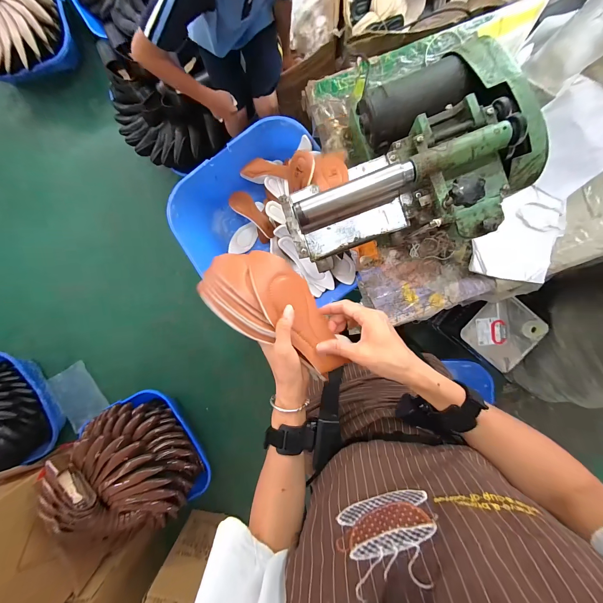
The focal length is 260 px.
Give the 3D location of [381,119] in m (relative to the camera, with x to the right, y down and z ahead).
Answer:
(0.136, -0.307, 0.443)

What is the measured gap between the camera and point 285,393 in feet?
1.114

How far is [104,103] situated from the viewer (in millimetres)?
1365

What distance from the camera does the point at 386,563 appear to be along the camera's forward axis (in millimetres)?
194

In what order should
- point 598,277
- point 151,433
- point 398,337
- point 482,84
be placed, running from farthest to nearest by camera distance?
point 151,433 → point 598,277 → point 482,84 → point 398,337

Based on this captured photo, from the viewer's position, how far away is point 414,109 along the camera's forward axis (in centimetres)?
42.2

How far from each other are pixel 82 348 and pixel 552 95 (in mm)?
2150

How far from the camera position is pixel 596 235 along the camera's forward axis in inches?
23.86

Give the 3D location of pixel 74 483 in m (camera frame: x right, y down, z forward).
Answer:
(-0.889, 0.716, 1.031)

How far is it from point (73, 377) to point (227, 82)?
1.632 meters

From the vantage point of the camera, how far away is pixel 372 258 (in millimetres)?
632

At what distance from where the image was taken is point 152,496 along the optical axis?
1.085 metres

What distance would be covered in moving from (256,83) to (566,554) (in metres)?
1.188

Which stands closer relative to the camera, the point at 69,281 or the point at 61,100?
the point at 61,100

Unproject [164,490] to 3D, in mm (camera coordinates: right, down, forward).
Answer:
(-582, 805, 1117)

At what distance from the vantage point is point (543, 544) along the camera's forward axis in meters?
0.179

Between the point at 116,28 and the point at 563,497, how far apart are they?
1.742 m

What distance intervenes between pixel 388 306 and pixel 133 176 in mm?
1722

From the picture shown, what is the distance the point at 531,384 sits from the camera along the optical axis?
45.15 inches

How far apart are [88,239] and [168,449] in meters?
1.322

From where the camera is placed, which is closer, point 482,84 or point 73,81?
point 482,84

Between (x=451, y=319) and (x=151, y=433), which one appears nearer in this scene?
(x=451, y=319)

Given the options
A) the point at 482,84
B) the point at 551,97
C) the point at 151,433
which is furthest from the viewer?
the point at 151,433
